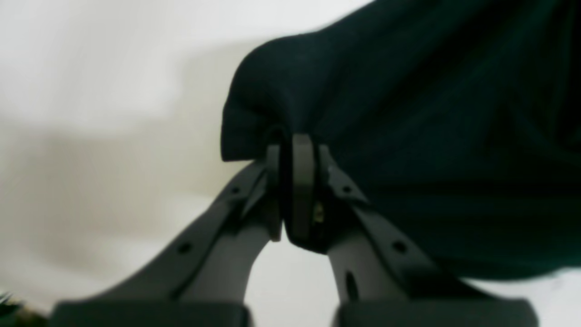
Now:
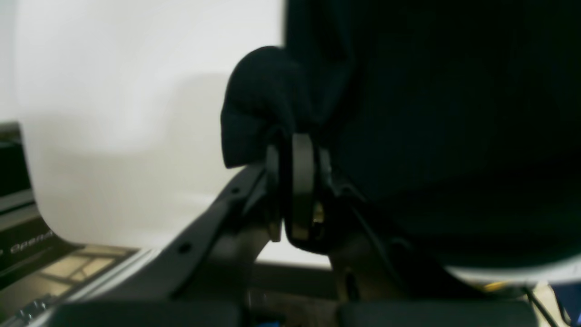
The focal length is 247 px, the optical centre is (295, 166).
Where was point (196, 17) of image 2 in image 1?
[132, 36]
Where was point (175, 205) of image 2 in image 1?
[37, 248]
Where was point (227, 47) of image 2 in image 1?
[160, 79]
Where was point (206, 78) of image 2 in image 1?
[125, 106]
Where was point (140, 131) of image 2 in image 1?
[17, 143]
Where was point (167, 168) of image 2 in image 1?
[40, 198]
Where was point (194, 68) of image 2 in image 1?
[113, 90]
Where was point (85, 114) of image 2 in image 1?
out of view
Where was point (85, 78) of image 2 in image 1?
out of view
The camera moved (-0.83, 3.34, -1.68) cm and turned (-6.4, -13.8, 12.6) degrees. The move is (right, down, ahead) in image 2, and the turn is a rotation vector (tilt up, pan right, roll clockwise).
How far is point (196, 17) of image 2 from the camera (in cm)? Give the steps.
Match in image 1: (132, 36)
Lens distortion: small
Without the rotation = (132, 36) rotated by (6.4, 13.8, -12.6) degrees = (176, 49)
Shift in y = 49 - 17 = 32 px
Pixels from centre = 49 - 166 = -117 px
Depth = (focal length · move down - pixels from centre · move ahead) / shift = (247 · 3.34 - (-117) · (-1.68)) / 32 = (824.98 - 196.56) / 32 = 628.42 / 32 = 19.6 cm
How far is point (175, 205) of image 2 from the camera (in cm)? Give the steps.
Match in image 1: (37, 248)
Lens distortion: too large to triangulate
Depth by eye ≈ 23.2 cm
